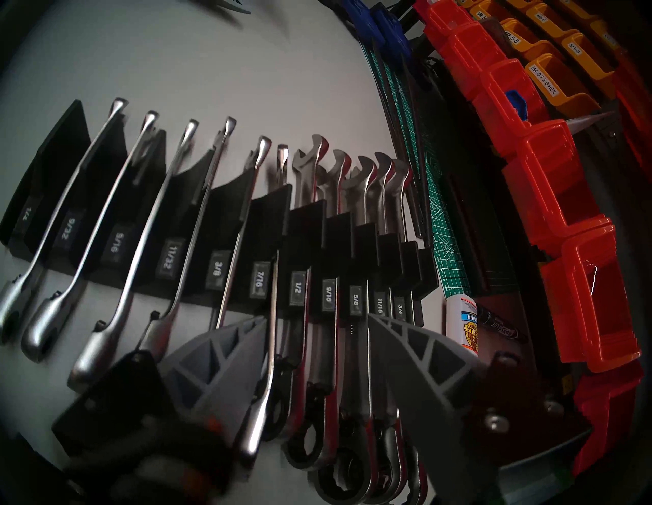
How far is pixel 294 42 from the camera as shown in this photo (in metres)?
0.245

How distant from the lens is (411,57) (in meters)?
0.368

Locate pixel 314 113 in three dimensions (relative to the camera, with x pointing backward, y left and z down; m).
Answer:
(-0.215, 0.006, -0.123)

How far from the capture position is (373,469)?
9.4cm

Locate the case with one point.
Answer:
[308, 218]

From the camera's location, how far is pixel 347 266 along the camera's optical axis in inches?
4.92

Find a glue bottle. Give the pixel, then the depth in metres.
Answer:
(460, 324), 0.199 metres

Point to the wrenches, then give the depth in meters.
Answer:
(310, 170), 0.164 meters

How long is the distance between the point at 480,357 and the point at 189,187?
29.4cm

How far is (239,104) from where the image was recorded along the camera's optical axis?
0.547 ft

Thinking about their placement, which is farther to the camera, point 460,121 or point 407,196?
point 460,121

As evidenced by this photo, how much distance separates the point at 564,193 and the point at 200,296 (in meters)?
0.401

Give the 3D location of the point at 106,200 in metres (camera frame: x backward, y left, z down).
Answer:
(-0.082, 0.081, -0.019)

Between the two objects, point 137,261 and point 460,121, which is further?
point 460,121

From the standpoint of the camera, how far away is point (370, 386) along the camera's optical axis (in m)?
0.118

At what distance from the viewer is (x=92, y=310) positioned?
0.084 metres

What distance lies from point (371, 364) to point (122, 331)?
115mm

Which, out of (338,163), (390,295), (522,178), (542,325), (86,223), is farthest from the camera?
(542,325)

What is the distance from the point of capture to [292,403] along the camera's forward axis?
9.8 centimetres

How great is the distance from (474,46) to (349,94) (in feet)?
0.670
